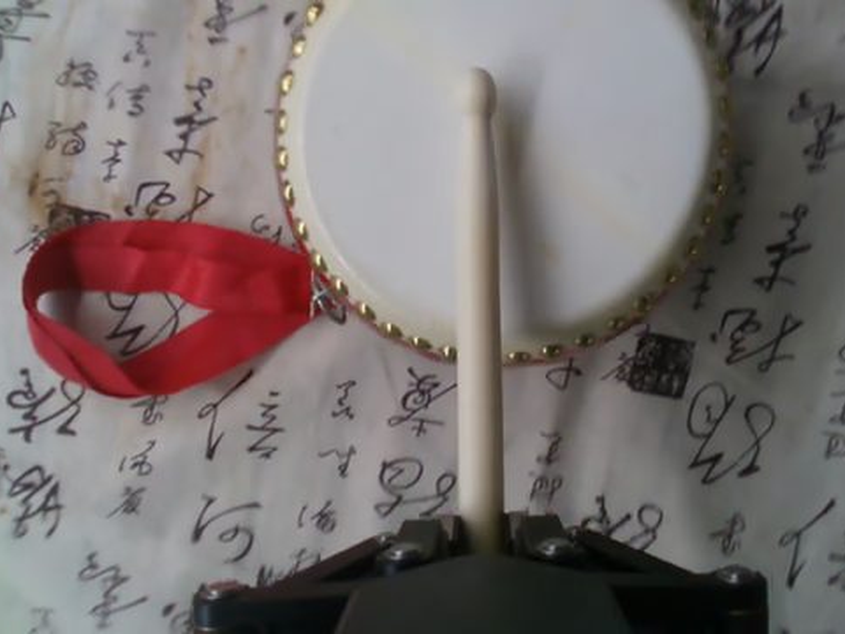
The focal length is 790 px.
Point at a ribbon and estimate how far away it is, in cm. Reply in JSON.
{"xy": [236, 275], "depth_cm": 37.6}
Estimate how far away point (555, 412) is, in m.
0.399
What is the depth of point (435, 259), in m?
0.281
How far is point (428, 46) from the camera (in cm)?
27.3
